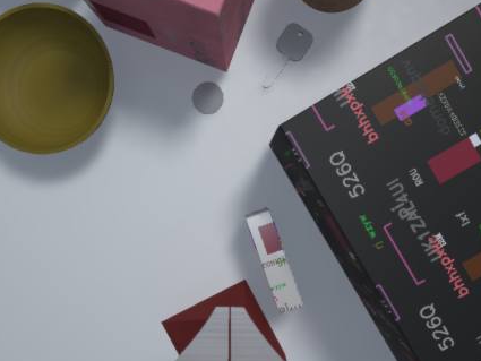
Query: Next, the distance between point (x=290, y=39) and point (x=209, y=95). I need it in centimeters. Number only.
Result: 7
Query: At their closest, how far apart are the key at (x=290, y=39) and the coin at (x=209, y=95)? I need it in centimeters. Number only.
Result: 3
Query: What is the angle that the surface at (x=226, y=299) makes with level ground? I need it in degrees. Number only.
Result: 90
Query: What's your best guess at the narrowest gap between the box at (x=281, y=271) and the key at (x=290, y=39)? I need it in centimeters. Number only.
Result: 9
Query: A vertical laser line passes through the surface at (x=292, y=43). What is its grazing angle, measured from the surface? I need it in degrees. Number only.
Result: 90
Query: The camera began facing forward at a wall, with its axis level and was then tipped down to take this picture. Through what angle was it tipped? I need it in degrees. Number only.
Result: 88
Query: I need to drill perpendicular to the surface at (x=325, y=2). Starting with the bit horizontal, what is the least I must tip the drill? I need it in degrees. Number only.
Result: 2
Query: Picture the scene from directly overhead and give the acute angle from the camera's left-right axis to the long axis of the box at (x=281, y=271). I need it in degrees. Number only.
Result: 70
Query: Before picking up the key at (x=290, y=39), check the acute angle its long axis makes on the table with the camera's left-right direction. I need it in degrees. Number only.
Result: 55
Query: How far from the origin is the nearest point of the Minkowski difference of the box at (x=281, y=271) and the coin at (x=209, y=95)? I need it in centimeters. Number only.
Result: 8
